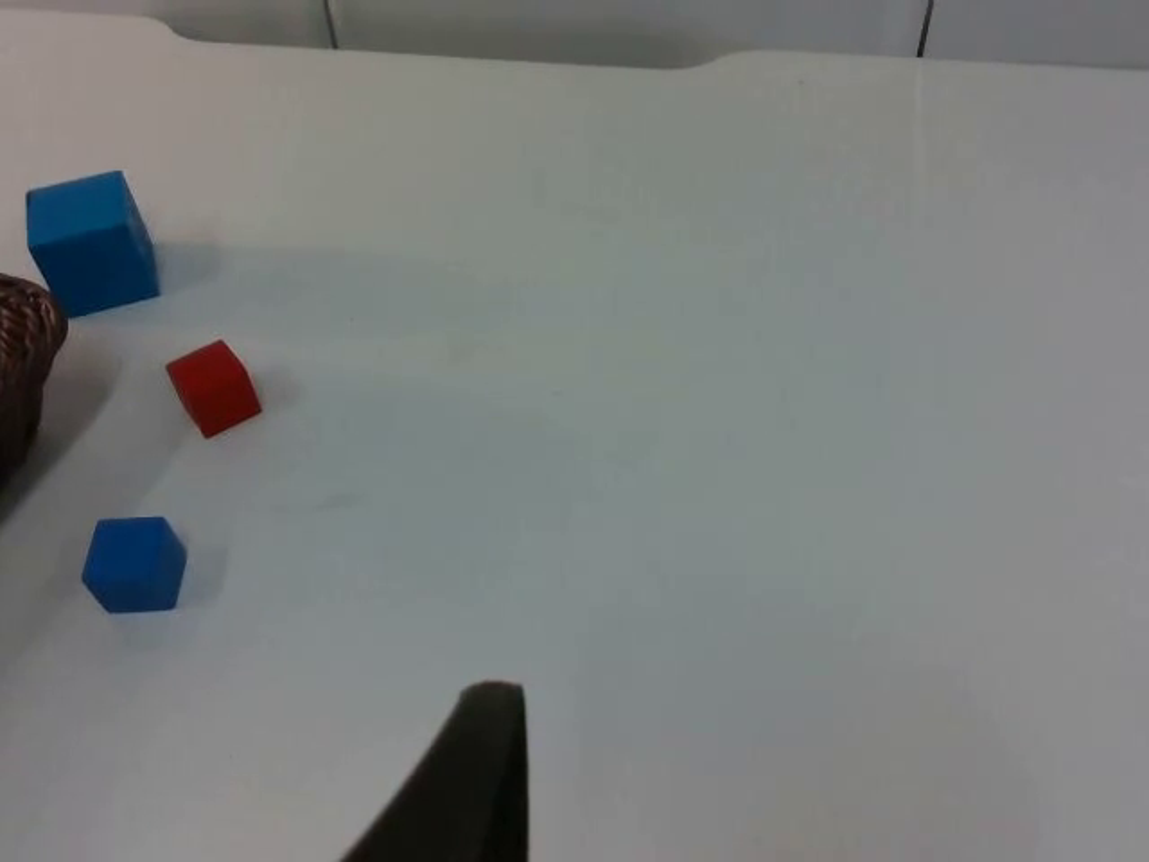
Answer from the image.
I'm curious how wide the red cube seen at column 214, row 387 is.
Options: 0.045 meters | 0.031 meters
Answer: 0.031 meters
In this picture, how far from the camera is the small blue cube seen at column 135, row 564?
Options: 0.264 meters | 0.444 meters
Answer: 0.444 meters
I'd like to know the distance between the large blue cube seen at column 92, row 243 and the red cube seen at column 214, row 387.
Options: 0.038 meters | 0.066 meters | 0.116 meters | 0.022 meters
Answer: 0.116 meters
